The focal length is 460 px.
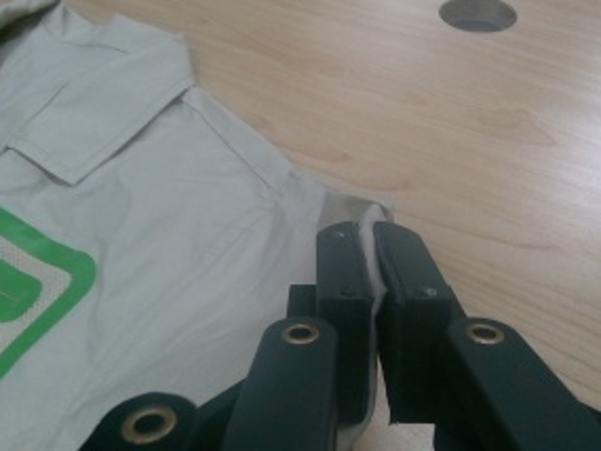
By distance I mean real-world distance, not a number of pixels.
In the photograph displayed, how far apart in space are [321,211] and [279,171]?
1.25 inches

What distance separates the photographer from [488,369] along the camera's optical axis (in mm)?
62

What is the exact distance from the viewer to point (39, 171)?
0.215 metres

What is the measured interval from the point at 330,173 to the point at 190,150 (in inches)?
2.65

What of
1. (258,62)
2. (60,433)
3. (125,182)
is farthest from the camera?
(258,62)

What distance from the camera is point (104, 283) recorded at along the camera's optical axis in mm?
180

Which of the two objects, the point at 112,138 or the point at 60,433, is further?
the point at 112,138

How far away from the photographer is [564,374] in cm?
14.4

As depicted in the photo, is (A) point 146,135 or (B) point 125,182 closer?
(B) point 125,182

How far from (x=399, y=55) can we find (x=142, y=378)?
22.0 cm

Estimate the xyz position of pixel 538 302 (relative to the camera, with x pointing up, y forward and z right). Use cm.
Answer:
(-2.8, 16.1, 8.7)

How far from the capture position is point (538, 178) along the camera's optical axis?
200 millimetres

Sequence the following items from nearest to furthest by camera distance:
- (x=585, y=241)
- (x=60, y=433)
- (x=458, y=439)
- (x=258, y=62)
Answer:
(x=458, y=439), (x=60, y=433), (x=585, y=241), (x=258, y=62)

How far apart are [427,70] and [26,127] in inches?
8.26

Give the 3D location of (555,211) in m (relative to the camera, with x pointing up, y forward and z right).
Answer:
(0.006, 0.187, 0.108)

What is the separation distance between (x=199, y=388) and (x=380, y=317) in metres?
0.089

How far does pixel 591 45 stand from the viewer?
0.263 meters

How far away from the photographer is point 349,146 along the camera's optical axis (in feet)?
0.731

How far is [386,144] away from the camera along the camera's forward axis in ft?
0.726

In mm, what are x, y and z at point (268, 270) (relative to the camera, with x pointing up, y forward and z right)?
(-18, 180, -12)

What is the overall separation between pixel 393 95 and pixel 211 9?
15.8cm

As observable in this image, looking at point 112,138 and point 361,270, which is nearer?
point 361,270

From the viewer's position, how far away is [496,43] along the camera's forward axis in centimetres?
27.2
